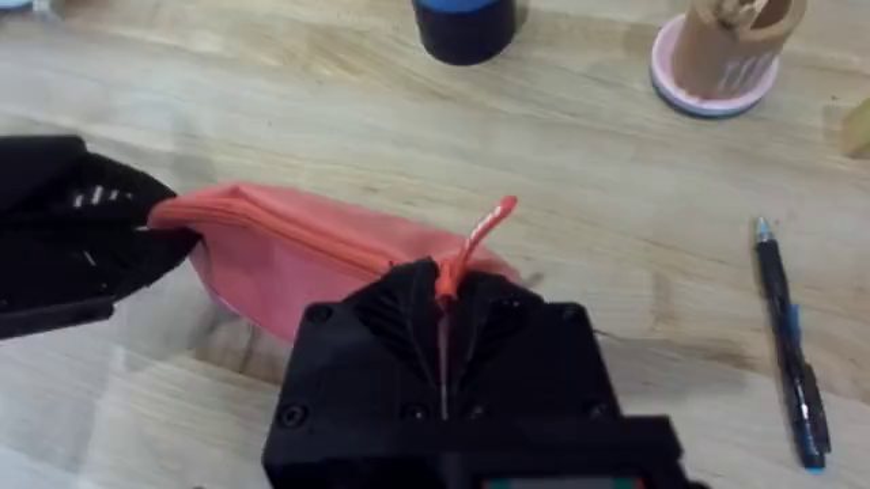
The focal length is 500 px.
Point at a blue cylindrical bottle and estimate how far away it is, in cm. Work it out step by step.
Position in the image: (466, 26)
Edges: (420, 32), (513, 32)
Apparent size = 513 - 420 = 93 px
True size: about 6.8 cm
Depth = focal length * true size / apparent size = 500 * 6.8 / 93 = 36.6 cm
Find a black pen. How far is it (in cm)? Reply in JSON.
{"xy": [808, 421], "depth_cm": 27.4}
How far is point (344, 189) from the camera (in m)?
0.361
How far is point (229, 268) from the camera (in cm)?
28.8
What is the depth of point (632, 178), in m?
0.337
